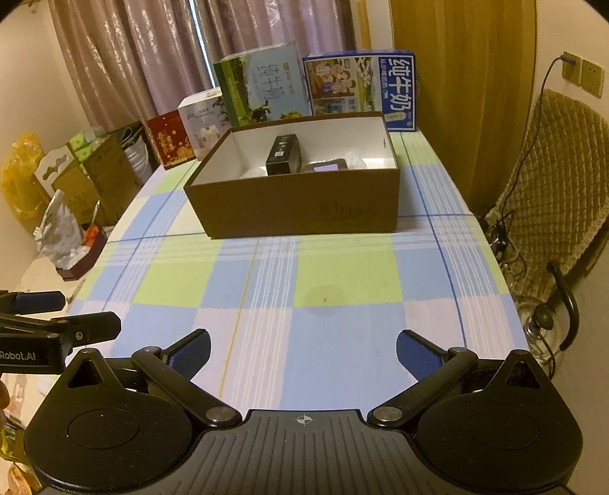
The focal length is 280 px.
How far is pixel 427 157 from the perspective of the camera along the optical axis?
592 millimetres

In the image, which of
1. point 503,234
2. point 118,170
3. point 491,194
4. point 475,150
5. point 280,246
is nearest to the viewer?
point 280,246

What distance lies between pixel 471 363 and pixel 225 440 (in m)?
0.074

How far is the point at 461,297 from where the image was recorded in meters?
0.347

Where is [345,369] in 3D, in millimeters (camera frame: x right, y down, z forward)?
(48, 124, 314)

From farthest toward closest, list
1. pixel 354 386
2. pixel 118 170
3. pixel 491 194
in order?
pixel 118 170 > pixel 491 194 > pixel 354 386

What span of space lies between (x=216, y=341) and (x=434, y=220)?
40.2 centimetres

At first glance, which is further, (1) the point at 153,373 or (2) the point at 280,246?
(2) the point at 280,246

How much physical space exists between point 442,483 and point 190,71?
71.84 inches

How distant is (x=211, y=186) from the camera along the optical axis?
0.425 meters

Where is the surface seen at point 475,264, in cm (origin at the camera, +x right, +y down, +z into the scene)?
(26.3, 0.1, 38.0)

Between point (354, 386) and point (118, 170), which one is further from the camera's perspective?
point (118, 170)

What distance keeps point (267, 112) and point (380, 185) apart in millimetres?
435

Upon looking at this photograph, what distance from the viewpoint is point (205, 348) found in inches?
4.56

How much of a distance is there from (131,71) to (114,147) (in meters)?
0.521

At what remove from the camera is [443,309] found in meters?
0.341

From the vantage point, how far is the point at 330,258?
0.438 meters

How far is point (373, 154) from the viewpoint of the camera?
59.6cm

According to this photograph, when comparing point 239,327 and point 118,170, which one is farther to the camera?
point 118,170

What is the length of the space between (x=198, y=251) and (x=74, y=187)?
42.36 inches

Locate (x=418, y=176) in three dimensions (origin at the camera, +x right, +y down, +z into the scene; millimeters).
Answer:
(239, -182, 545)

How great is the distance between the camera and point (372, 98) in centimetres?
63.5

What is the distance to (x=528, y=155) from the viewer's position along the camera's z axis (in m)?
0.652
